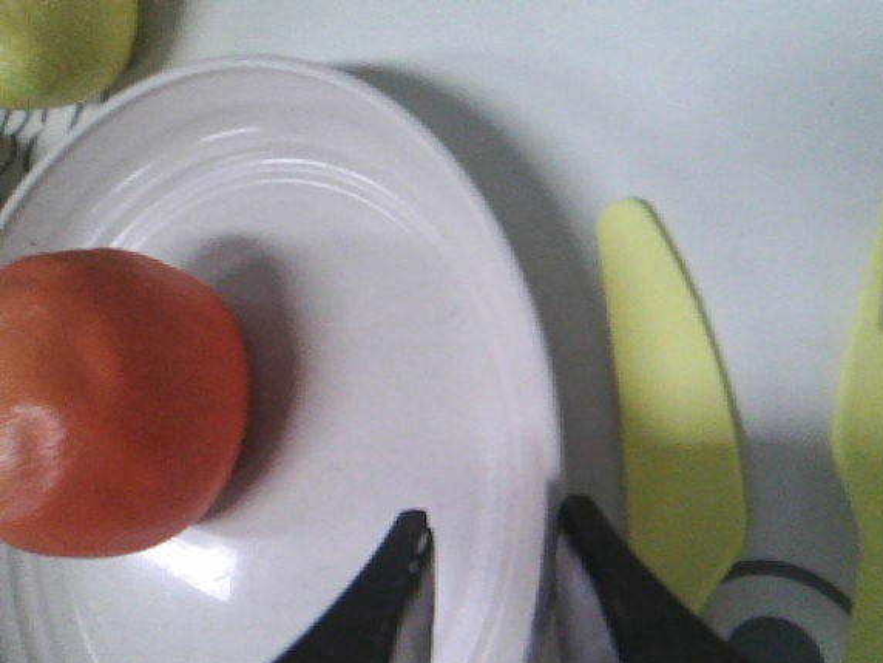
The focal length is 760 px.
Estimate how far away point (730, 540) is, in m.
0.135
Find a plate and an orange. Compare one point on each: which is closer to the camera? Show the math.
Plate: at (263, 173), depth ≈ 20.1 cm
Orange: at (125, 390), depth ≈ 14.8 cm
Depths: 14.8 < 20.1
Closer to the camera: orange
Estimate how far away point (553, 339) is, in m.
0.157
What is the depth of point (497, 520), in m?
0.158
